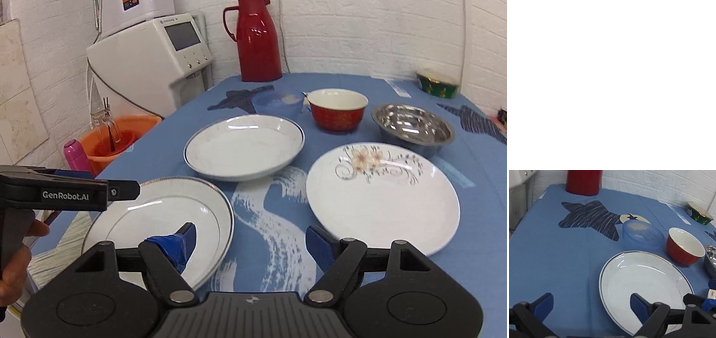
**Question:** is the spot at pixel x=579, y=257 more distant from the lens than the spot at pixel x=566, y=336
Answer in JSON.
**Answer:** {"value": true}

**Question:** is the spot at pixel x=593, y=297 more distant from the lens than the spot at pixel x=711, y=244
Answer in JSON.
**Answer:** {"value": false}

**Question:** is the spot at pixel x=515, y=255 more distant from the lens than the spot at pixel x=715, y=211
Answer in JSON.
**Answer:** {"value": false}

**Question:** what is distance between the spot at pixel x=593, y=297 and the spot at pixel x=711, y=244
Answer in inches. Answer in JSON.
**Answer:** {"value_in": 20.6}

